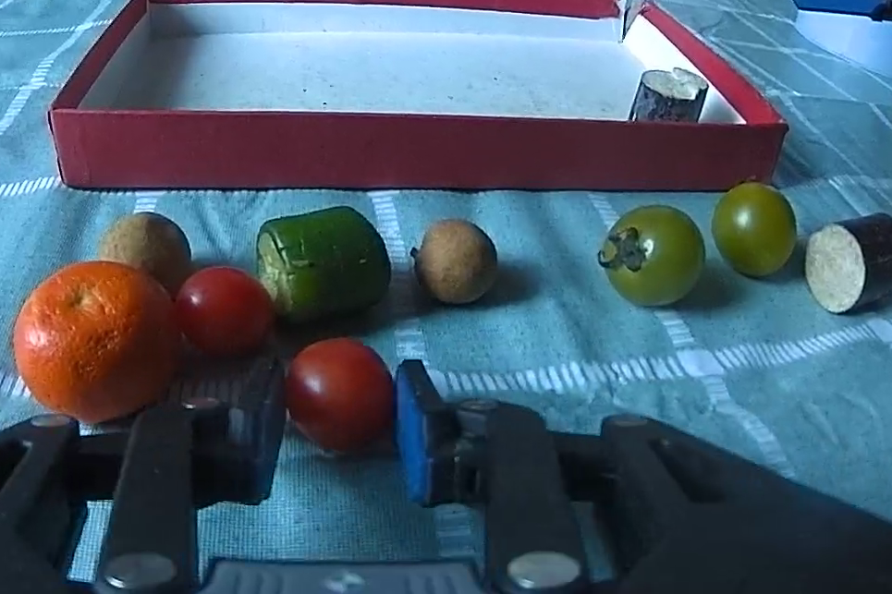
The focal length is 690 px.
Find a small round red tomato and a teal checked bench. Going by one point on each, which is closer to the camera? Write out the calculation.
Small round red tomato: pixel (338, 393), depth: about 15.1 cm
Teal checked bench: pixel (686, 360), depth: about 19.0 cm
Depths: 15.1 < 19.0
Closer: small round red tomato
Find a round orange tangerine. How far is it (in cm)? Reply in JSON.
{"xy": [98, 342], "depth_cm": 15.4}
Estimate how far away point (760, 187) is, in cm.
22.1
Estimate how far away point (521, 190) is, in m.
0.270
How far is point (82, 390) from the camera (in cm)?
15.2
